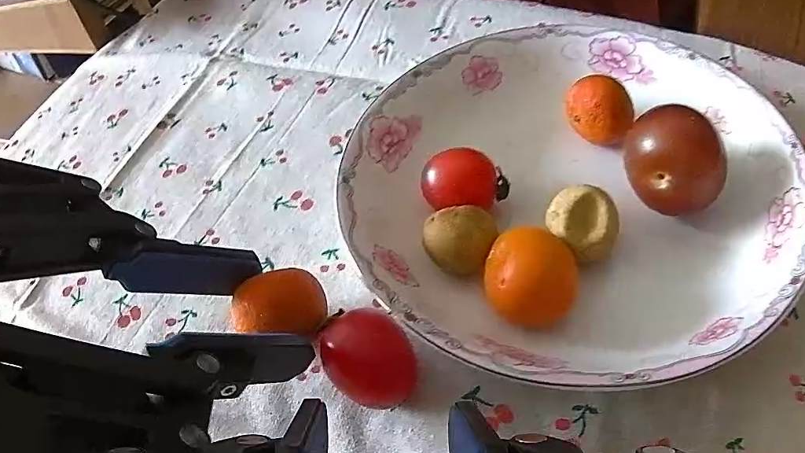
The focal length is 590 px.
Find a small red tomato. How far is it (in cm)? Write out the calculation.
Pixel: (366, 351)
Endpoints: (347, 312), (389, 407)
Apparent size = sqrt((389 - 347)**2 + (407 - 312)**2) = 104 px
True size ~ 3.3 cm
Depth = focal length * true size / apparent size = 590 * 3.3 / 104 = 18.7 cm
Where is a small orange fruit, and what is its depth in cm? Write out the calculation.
Pixel: (532, 270)
Endpoints: (531, 226), (531, 328)
Apparent size = 328 - 226 = 102 px
True size ~ 3.2 cm
Depth = focal length * true size / apparent size = 590 * 3.2 / 102 = 18.5 cm
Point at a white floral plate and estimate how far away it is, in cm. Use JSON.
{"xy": [685, 295], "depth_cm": 18.4}
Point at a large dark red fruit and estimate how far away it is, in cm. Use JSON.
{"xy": [671, 149], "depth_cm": 18.3}
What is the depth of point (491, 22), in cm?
29.3
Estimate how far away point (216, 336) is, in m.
0.161
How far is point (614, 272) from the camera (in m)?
0.196
